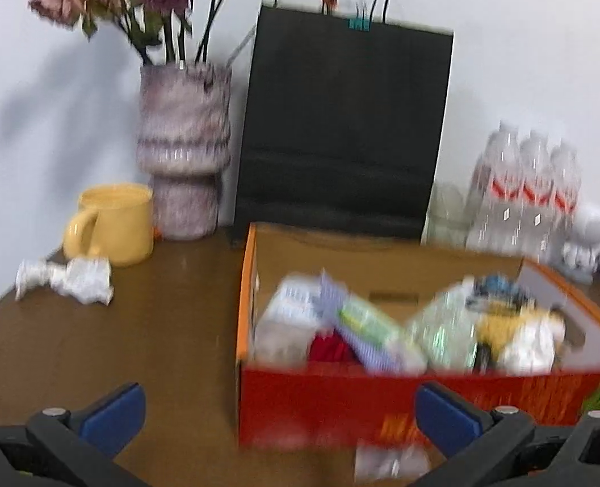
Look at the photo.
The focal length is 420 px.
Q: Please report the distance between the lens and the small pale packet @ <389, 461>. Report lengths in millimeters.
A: roughly 242 millimeters
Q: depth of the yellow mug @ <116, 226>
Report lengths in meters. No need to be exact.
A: roughly 0.46 meters
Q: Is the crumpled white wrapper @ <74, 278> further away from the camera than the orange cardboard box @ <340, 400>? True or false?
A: true
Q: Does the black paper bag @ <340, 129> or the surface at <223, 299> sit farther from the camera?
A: the black paper bag @ <340, 129>
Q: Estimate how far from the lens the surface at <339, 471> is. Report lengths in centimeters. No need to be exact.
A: roughly 24 centimeters
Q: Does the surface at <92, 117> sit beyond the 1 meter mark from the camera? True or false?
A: false
